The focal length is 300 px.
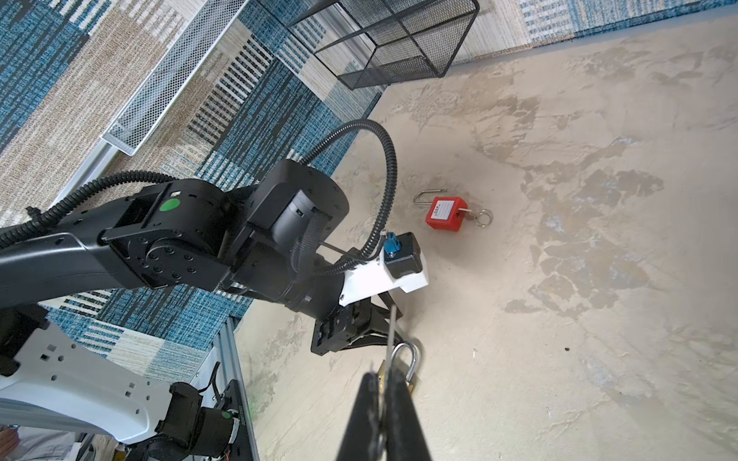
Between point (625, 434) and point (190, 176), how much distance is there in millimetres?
799

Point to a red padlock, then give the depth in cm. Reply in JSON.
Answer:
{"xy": [443, 212], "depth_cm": 39.6}

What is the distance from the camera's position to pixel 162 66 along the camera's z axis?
0.591 meters

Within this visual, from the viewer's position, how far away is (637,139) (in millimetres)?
280

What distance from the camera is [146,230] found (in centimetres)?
23.3

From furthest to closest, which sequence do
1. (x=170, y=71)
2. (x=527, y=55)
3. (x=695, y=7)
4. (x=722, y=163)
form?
1. (x=170, y=71)
2. (x=527, y=55)
3. (x=695, y=7)
4. (x=722, y=163)

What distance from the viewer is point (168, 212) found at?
24.7 cm

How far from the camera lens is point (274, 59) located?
0.713m

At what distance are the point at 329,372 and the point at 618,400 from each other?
341mm

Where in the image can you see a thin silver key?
(392, 332)

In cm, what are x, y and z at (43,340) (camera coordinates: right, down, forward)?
(-35.0, 11.1, 34.4)

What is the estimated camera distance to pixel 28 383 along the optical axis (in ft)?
1.069

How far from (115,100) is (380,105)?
548 mm

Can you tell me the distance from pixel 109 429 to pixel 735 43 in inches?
30.70

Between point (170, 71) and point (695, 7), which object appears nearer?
point (695, 7)

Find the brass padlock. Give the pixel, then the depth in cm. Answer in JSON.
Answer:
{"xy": [412, 367], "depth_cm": 33.9}

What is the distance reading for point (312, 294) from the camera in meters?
0.303

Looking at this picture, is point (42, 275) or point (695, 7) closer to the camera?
point (42, 275)

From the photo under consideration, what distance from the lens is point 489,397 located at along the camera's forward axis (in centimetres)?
27.7

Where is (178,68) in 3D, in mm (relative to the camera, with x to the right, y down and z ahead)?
(-370, -296, 597)
